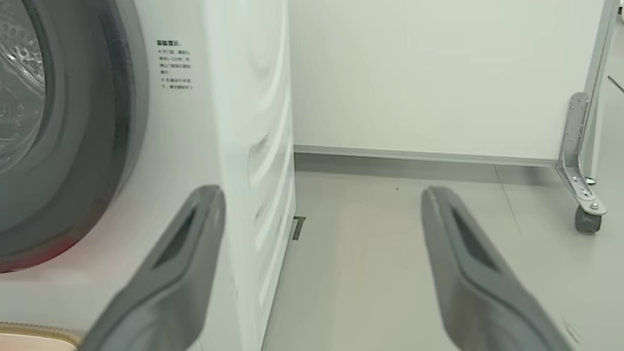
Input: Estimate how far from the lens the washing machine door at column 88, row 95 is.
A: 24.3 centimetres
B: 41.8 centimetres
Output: B: 41.8 centimetres
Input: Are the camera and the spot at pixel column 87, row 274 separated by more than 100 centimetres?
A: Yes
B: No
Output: B: No
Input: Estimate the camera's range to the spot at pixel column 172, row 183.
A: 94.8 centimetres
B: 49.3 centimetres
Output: B: 49.3 centimetres
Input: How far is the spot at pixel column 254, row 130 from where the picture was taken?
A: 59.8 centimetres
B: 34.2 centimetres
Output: A: 59.8 centimetres
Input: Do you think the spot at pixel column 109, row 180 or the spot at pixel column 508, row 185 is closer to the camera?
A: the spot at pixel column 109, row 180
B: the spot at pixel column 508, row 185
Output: A: the spot at pixel column 109, row 180
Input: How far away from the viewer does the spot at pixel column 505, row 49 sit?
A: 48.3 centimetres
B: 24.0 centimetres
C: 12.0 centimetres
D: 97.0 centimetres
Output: D: 97.0 centimetres
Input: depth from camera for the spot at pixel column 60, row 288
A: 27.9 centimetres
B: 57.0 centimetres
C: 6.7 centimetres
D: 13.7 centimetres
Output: B: 57.0 centimetres
